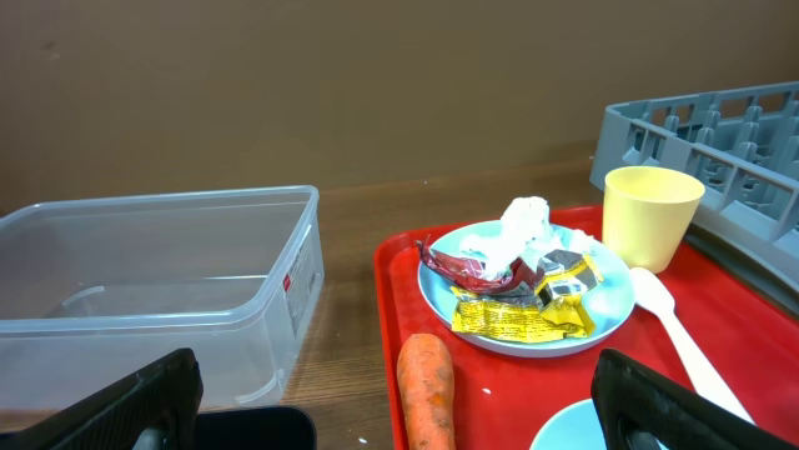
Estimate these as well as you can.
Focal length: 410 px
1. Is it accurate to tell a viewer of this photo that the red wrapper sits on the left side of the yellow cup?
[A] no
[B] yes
[B] yes
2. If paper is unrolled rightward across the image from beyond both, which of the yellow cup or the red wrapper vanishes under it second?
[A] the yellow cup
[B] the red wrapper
[A] the yellow cup
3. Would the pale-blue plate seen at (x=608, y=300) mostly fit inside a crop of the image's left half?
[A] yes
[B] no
[B] no
